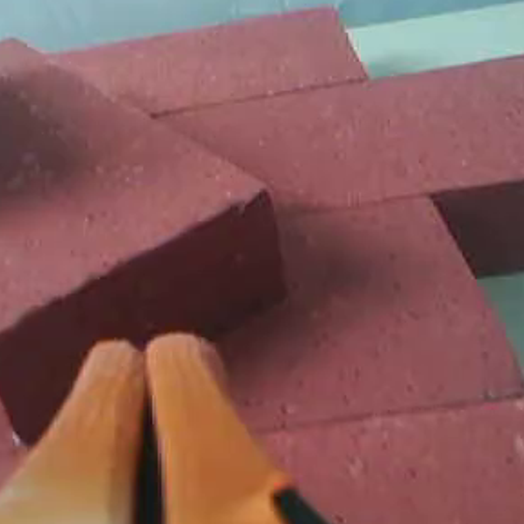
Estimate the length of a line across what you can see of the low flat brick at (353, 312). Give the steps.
Actual size ~ 9.0 cm
Endpoints: (238, 328), (484, 294)
Size in the image = sqrt((484 - 238)**2 + (328 - 294)**2) = 248 px
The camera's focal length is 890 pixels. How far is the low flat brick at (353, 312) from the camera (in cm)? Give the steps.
Distance = focal length * actual size / size in the image = 890 * 9.0 / 248 = 32.3 cm
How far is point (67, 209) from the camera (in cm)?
33.5
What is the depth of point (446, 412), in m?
0.280
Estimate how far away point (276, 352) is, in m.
0.320
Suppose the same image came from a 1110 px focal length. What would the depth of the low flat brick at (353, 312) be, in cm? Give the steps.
Distance = focal length * actual size / size in the image = 1110 * 9.0 / 248 = 40.3 cm
